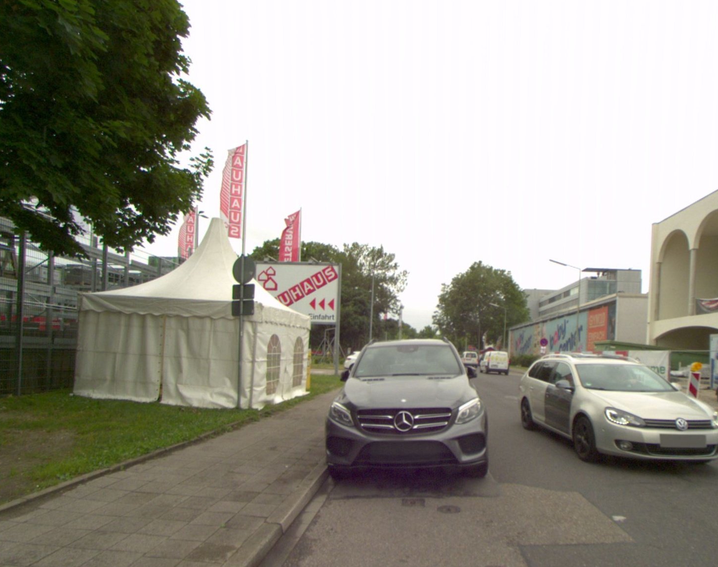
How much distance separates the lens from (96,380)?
10.2 metres

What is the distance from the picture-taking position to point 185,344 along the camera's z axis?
10.1 m

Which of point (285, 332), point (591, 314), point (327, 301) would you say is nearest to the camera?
point (285, 332)

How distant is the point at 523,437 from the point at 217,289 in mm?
7596

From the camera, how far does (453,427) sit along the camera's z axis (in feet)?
15.1

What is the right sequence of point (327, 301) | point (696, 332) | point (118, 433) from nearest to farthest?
point (118, 433), point (327, 301), point (696, 332)

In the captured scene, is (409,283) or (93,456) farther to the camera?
(409,283)

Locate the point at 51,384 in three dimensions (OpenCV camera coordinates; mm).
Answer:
(-7520, 2563, 11722)

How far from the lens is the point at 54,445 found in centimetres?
669

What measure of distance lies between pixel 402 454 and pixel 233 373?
6.18 m

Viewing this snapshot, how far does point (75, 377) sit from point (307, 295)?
1254 cm

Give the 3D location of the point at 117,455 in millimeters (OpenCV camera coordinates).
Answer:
(-3104, 2249, 5904)

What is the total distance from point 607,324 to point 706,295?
9.84 m

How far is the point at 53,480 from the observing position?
193 inches

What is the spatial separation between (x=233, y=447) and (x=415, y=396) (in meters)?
3.49

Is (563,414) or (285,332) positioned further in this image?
(285,332)

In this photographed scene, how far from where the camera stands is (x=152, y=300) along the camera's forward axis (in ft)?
34.2

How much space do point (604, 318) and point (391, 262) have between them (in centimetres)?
3674

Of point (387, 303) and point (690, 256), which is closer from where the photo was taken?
point (690, 256)

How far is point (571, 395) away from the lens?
21.3ft

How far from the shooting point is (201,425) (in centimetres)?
824

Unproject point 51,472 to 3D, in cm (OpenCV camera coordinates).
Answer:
(-354, 221, 532)

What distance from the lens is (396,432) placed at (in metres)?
4.50
